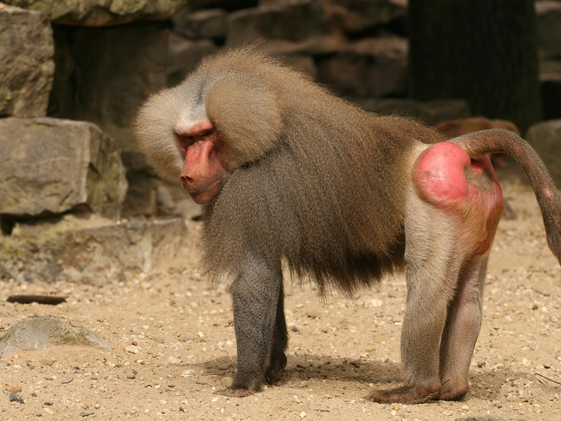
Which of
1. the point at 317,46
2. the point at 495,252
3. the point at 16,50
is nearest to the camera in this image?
the point at 16,50

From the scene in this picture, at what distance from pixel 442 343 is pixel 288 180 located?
3.34 ft

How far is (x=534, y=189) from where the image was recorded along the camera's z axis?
5.76m

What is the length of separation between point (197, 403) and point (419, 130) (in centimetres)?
156

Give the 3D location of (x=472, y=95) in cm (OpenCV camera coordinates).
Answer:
(249, -149, 1852)

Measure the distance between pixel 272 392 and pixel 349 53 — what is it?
1984cm

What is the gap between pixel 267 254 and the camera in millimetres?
5980

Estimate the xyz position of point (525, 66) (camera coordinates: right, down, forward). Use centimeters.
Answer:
(306, -180, 1786)

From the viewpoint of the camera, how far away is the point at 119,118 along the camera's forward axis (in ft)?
39.7

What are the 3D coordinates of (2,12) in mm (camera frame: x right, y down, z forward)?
(-1822, -1296, 9382)

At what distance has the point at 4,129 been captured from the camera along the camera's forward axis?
971 centimetres

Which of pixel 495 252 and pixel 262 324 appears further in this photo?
pixel 495 252

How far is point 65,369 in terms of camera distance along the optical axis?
6.78 metres

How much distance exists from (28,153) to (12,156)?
0.11 meters

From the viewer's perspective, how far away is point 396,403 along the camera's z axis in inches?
231

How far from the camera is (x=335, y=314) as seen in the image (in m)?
8.97

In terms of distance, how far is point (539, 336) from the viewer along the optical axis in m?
8.06

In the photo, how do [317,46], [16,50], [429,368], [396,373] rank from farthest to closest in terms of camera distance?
1. [317,46]
2. [16,50]
3. [396,373]
4. [429,368]

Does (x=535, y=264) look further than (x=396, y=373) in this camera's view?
Yes

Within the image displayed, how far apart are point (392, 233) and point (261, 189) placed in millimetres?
576

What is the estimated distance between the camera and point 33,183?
9640 mm

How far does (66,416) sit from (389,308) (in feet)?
12.4

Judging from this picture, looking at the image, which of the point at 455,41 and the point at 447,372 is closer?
the point at 447,372
